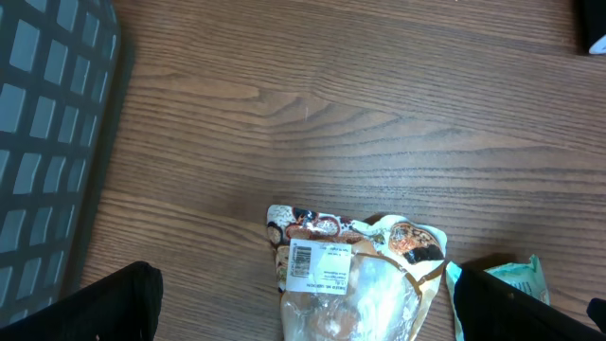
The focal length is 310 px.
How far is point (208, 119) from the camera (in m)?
0.285
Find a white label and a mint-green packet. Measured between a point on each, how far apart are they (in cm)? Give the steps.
White label: pixel (318, 260), depth ≈ 24.0 cm
Mint-green packet: pixel (523, 276), depth ≈ 23.6 cm
Difference in the image plane ≈ 15.9 cm
Depth difference = 24.0 − 23.6 = 0.4 cm
Distance = √(difference in the image plane² + depth difference²) = √(15.9² + 0.4²) = 15.9 cm
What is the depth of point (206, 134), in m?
0.284
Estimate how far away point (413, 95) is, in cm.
27.7
